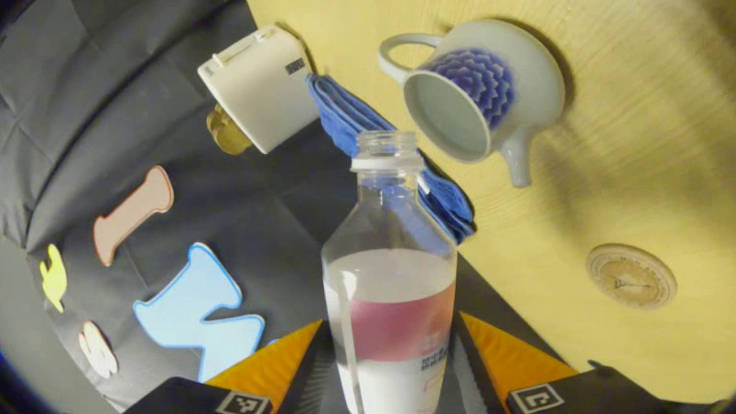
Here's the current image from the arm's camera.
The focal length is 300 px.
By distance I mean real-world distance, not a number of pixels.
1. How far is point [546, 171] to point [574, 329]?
about 335mm
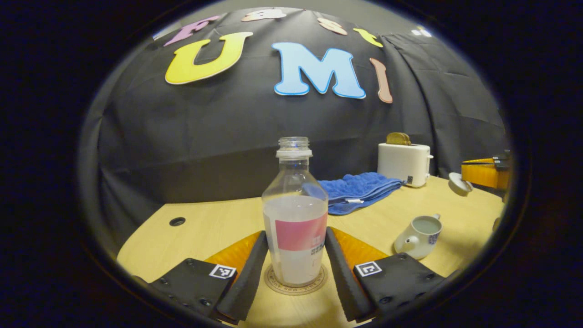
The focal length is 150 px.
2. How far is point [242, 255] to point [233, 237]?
about 225mm
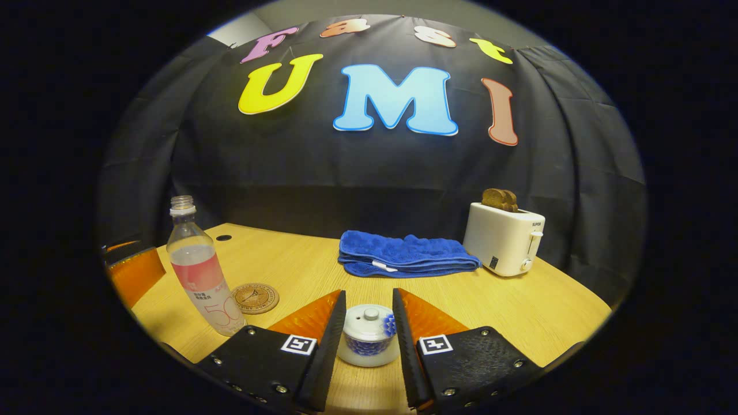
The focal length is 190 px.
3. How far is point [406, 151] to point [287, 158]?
about 373mm
